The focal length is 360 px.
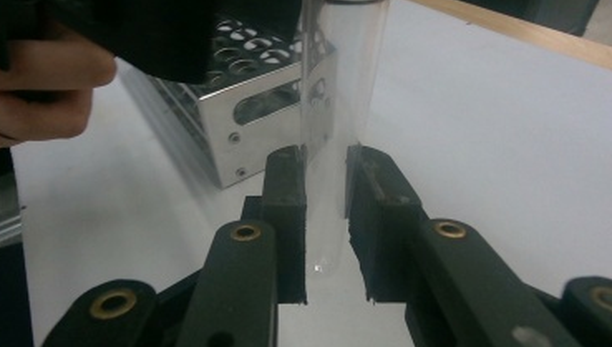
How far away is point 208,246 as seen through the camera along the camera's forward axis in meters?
0.222

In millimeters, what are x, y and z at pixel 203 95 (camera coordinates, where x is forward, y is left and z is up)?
(211, 60, 46)

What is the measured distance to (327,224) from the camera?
9.8 cm

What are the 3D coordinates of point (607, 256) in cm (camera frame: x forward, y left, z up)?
(20.3, -17.0, -4.7)

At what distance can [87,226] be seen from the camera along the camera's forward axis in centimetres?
23.8

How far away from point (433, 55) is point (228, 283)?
0.386 m

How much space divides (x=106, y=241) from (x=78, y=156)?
0.104 m

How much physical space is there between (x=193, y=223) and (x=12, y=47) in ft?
0.451

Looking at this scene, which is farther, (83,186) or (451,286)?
(83,186)

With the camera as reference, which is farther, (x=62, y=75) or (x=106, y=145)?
(x=106, y=145)

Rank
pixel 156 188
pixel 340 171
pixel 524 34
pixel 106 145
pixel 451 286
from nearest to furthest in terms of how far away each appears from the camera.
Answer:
pixel 451 286, pixel 340 171, pixel 156 188, pixel 106 145, pixel 524 34

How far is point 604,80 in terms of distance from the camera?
33.4 centimetres

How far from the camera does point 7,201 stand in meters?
1.159

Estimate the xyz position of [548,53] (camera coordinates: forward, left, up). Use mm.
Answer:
(377, -250, 123)

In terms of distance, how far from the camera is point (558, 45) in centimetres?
42.7

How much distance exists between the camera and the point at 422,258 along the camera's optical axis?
0.072m

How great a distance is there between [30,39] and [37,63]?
0.049 ft

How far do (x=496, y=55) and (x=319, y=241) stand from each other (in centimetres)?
36.7

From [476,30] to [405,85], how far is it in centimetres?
15.6

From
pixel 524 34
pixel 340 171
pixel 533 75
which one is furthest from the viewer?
pixel 524 34

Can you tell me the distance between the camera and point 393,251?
0.080 metres

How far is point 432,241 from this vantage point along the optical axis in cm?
7.1

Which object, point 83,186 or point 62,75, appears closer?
point 62,75
